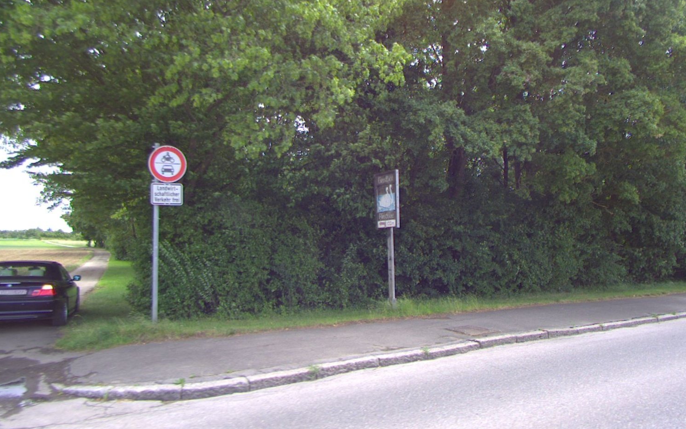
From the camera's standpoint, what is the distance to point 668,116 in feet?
37.7

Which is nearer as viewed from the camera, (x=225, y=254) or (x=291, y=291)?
(x=225, y=254)

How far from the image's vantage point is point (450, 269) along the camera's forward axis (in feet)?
45.3

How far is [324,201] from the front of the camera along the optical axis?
14.7m

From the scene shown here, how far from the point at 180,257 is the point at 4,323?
369 cm

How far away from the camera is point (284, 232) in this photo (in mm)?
11292

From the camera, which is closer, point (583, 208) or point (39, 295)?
point (39, 295)

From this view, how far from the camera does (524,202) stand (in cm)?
1430

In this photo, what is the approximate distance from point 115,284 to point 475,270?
53.5 feet

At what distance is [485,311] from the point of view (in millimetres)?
9467

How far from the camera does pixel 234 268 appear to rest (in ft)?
34.4

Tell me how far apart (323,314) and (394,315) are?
1557 mm

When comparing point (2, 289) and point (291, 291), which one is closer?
point (2, 289)

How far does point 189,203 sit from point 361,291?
515 cm

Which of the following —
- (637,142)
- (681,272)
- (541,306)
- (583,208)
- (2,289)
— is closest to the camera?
(2,289)

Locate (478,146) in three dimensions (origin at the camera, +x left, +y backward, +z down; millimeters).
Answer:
(-2957, -10207, -1433)

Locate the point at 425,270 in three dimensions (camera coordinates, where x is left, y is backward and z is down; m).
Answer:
(-2.37, -13.23, 1.57)

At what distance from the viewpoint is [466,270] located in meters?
14.1

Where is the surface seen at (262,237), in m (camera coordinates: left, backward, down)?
(1.93, -10.82, 0.52)

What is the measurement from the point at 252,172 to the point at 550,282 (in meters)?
10.1

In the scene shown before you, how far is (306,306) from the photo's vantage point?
37.8 feet

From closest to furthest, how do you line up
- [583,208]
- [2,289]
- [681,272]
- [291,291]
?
[2,289] < [291,291] < [583,208] < [681,272]

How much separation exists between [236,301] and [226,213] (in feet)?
6.53
